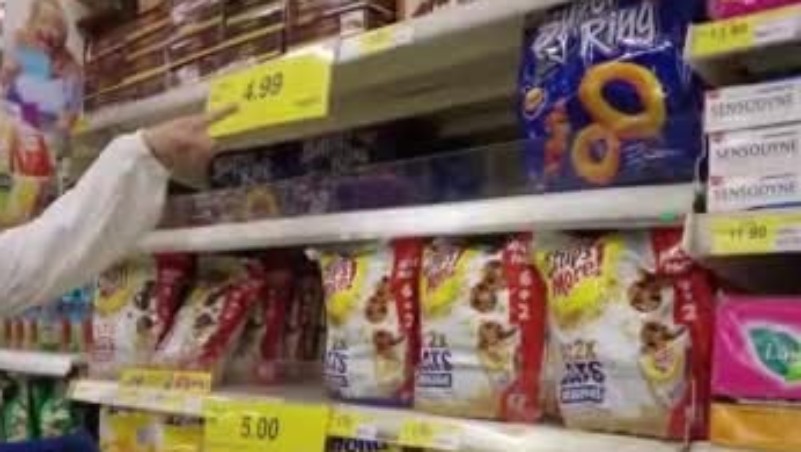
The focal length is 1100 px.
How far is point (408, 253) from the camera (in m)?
1.544
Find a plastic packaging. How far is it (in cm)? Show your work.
Pixel: (480, 330)
Opposite edges: (478, 239), (482, 418)
Apparent size = sqrt((482 - 478)^2 + (418 - 239)^2) = 179 px
Real size: about 23.0 cm
Depth = focal length * real size / apparent size = 1100 * 23.0 / 179 = 141.3 cm
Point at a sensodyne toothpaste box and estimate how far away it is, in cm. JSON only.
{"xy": [795, 98], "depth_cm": 113.9}
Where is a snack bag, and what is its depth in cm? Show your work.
Pixel: (628, 332)
Opposite edges: (598, 235), (658, 436)
Apparent size = sqrt((658 - 598)^2 + (436 - 235)^2) = 210 px
Real size: about 24.4 cm
Depth = focal length * real size / apparent size = 1100 * 24.4 / 210 = 127.8 cm
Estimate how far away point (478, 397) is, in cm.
141.3
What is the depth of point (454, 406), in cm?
144.1
